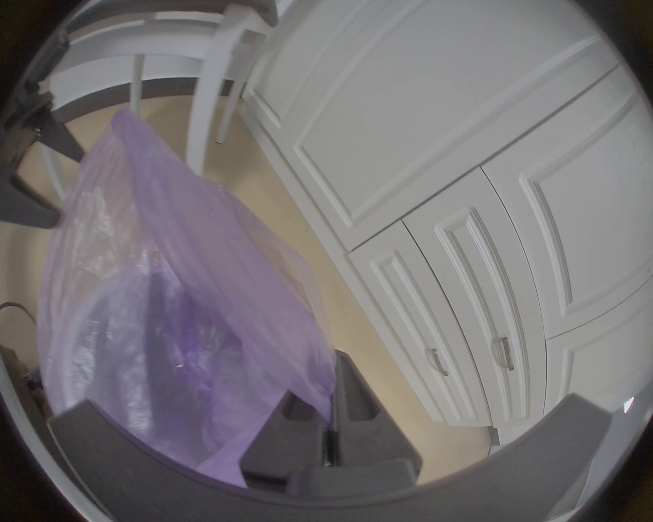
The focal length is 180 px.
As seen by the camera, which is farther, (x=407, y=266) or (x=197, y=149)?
(x=407, y=266)

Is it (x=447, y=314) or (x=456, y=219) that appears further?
(x=447, y=314)

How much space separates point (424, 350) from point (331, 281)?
0.341m

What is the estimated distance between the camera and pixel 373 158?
1.119ft

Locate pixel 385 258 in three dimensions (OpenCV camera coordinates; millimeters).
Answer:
(143, -5, 415)

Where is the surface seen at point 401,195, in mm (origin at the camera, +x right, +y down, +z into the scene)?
(155, -136, 334)

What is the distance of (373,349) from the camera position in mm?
506

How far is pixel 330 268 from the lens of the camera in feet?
1.798

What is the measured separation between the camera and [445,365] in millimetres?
387

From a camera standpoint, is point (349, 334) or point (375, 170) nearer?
point (375, 170)

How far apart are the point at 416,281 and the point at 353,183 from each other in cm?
27.1

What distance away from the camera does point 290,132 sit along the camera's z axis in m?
0.454

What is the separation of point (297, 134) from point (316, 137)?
0.266 feet

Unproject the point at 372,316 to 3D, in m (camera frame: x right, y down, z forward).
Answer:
(0.146, 0.174, 0.531)

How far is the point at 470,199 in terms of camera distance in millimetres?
246

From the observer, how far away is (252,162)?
0.542 meters

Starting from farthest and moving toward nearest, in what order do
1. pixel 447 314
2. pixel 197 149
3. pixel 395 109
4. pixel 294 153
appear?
pixel 294 153
pixel 447 314
pixel 395 109
pixel 197 149

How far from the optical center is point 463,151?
0.737 feet

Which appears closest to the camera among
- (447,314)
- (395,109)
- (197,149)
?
(197,149)

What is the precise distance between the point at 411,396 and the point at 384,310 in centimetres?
38.8

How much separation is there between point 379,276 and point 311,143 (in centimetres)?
40.2

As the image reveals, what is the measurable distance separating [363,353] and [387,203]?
0.418 metres

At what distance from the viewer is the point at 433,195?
11.61 inches
